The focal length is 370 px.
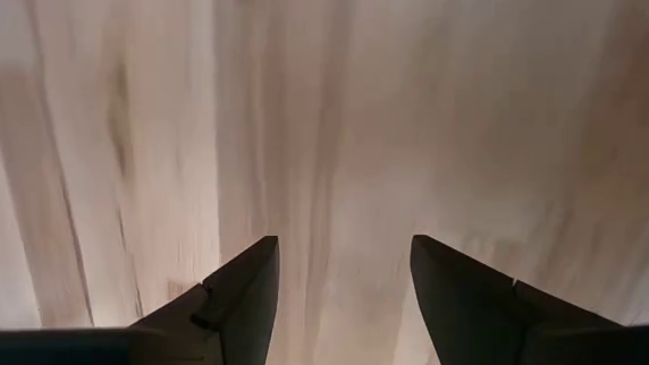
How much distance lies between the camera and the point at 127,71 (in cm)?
15.6

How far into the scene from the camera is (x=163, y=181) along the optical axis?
0.552 feet

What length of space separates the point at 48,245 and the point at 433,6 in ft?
0.754

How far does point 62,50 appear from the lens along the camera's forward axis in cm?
16.2

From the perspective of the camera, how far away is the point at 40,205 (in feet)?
0.639

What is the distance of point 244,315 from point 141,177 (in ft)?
0.419

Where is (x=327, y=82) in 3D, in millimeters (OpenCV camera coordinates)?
(1, -37, 135)

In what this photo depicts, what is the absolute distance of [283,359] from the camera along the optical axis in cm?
18.2

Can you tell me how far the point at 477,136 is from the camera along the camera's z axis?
0.419 ft

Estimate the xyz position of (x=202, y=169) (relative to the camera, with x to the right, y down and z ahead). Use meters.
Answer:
(-0.054, -0.006, 0.161)

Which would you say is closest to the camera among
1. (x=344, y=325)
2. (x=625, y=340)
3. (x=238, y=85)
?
(x=625, y=340)

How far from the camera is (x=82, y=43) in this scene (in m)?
0.158

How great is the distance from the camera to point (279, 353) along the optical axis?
0.181 meters

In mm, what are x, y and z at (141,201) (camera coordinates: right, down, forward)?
(-89, 9, 175)

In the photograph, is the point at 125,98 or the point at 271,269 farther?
the point at 125,98

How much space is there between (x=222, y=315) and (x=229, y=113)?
4.12 inches

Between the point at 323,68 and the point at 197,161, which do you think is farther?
the point at 197,161

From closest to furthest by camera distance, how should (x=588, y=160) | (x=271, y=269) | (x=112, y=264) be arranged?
(x=271, y=269) → (x=588, y=160) → (x=112, y=264)

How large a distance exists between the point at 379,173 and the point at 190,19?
0.312 ft

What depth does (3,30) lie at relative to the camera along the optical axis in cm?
16.6

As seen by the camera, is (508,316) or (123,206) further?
(123,206)

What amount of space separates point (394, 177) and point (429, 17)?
0.184 ft

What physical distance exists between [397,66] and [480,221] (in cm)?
6.4
